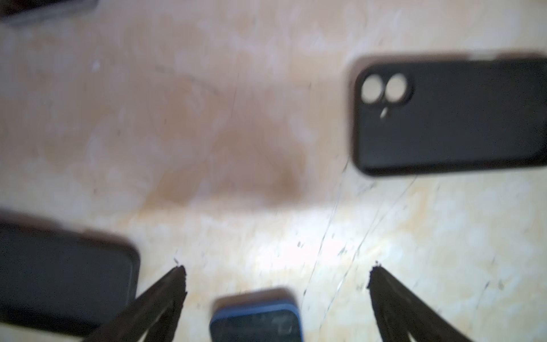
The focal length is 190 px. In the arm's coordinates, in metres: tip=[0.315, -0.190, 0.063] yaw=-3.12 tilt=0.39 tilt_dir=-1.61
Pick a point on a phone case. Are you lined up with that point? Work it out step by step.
Phone case: at (449, 118)
Spot straight below the gripper: (273, 232)
Offset right in the picture ≈ 0.130 m
Offset up in the picture ≈ 0.081 m
Picture right, in the arm's axes = (cos(yaw), sin(yaw)) = (cos(-3.12), sin(-3.12)) = (-1.000, -0.022)
Picture up, in the arm's axes = (-sin(yaw), cos(yaw)) = (0.022, -1.000)
Move = offset right × picture right + offset up × picture up = 0.130 × (-1.000, -0.022) + 0.081 × (0.022, -1.000) = (-0.128, -0.084) m
Goal = tip + move = (0.315, -0.190) + (-0.128, -0.084) = (0.187, -0.274) m
Distance to move = √((-0.128)² + (-0.084)²) = 0.153 m
Lined up (within 0.02 m)? 0.153 ≥ 0.02, so no
